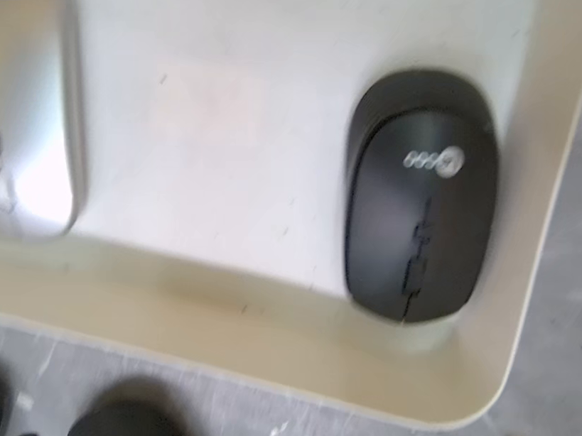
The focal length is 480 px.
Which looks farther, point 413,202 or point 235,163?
point 235,163

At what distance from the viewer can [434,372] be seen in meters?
0.231

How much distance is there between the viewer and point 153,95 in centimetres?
21.1

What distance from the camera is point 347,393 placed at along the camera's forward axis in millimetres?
209

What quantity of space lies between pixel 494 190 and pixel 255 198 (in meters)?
0.098

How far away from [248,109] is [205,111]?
0.064ft

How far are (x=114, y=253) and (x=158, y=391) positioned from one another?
0.069m

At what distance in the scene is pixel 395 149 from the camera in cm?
18.9

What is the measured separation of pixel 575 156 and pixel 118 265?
210mm

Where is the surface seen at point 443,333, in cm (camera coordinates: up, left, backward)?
(-4.9, -6.9, -23.1)

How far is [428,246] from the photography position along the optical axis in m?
0.193

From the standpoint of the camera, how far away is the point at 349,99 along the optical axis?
0.210m

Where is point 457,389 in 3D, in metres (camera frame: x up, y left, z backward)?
(-0.070, -0.073, -0.223)

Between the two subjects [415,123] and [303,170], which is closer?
[415,123]

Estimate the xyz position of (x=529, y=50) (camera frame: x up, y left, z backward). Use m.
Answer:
(0.066, -0.099, -0.206)

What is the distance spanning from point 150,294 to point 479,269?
146mm

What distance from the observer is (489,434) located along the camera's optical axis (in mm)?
241

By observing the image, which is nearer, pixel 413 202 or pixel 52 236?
pixel 413 202

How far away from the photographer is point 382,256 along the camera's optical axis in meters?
0.199

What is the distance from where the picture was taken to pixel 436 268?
0.196m

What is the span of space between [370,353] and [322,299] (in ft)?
0.110
